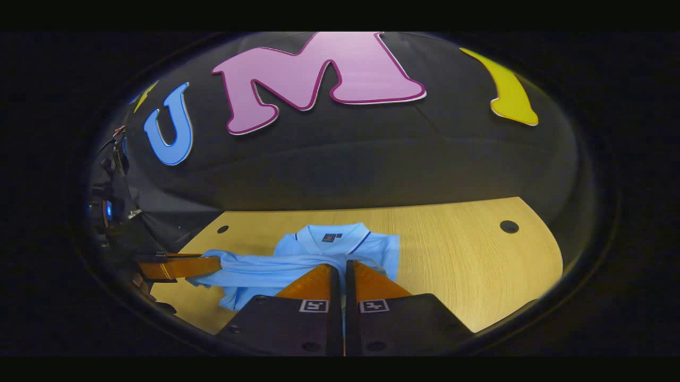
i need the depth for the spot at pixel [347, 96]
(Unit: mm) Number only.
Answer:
213
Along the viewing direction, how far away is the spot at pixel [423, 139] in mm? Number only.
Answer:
257
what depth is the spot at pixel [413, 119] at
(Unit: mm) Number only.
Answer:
230
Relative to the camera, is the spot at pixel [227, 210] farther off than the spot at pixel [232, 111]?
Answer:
Yes.
